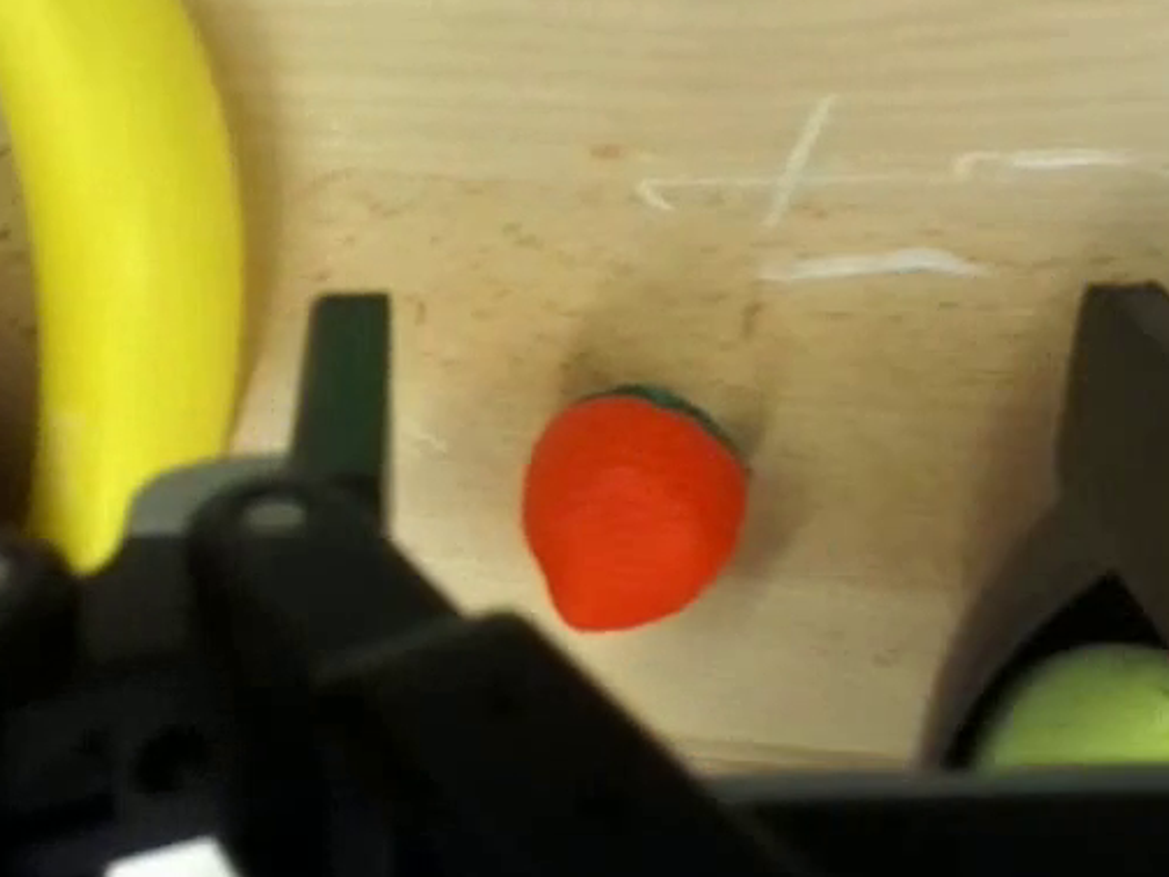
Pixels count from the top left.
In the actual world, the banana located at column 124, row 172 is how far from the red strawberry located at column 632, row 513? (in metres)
Around 0.113 m

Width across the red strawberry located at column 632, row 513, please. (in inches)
Around 1.8 in

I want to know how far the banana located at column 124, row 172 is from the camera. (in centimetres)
Around 30.7 cm

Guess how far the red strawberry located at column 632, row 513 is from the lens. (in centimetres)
Around 32.2 cm

